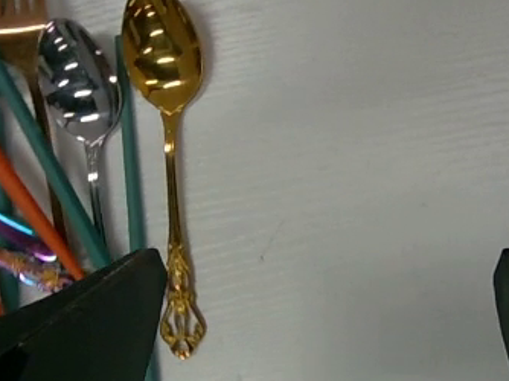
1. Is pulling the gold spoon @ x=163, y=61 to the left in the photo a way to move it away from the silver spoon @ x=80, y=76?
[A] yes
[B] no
[B]
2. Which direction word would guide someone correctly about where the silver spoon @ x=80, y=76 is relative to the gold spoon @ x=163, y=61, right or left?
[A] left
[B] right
[A]
